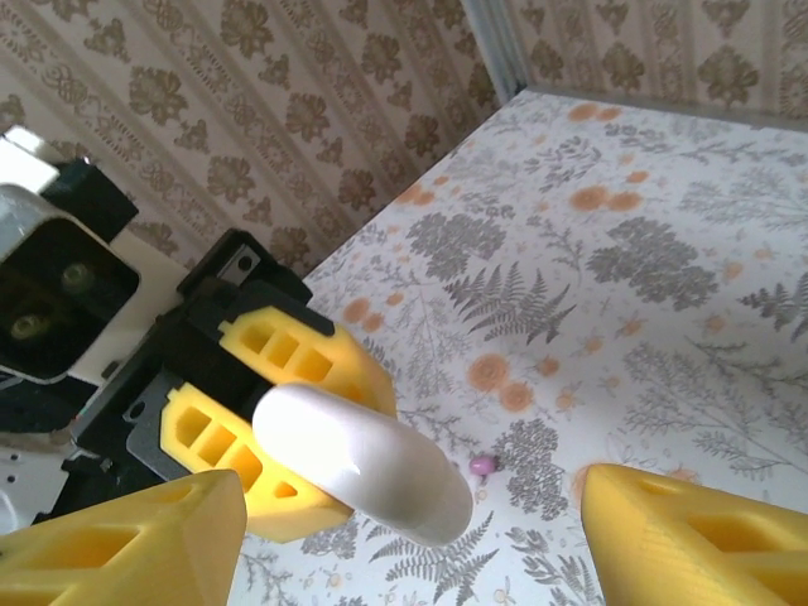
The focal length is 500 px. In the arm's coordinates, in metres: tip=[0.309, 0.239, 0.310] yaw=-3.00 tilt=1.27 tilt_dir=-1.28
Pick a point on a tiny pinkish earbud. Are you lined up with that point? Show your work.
Tiny pinkish earbud: pixel (482, 466)
Spot straight below the gripper: below the image
Error right in the image: about -0.072 m
Error up in the image: about 0.154 m
Image right, in the arm's axes = (cos(yaw), sin(yaw)) = (cos(-3.00), sin(-3.00)) = (-0.990, -0.141)
Image up, in the arm's axes = (-sin(yaw), cos(yaw)) = (0.141, -0.990)
Move = error right * image right + error up * image up = -0.072 * (-0.990, -0.141) + 0.154 * (0.141, -0.990) = (0.093, -0.142) m
Target = tip + move = (0.309, 0.239) + (0.093, -0.142) = (0.402, 0.097) m
Distance to move = sqrt(0.093^2 + (-0.142)^2) = 0.170 m
Lined up (within 0.02 m)? 0.170 >= 0.02, so no
